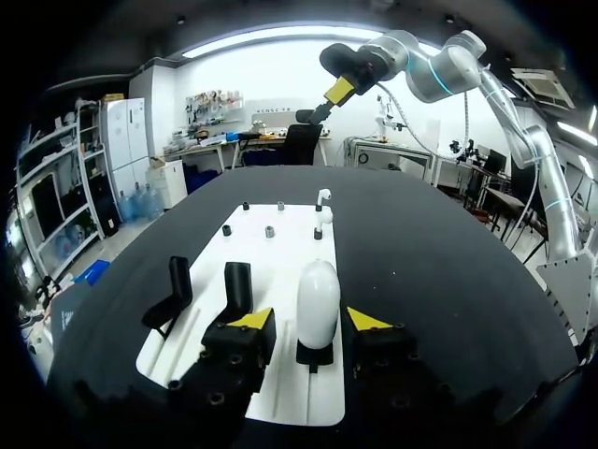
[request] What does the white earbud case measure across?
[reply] 2.2 centimetres
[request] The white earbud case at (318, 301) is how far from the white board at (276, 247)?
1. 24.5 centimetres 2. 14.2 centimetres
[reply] 2.
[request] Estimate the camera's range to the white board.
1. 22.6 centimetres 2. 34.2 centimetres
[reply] 1.
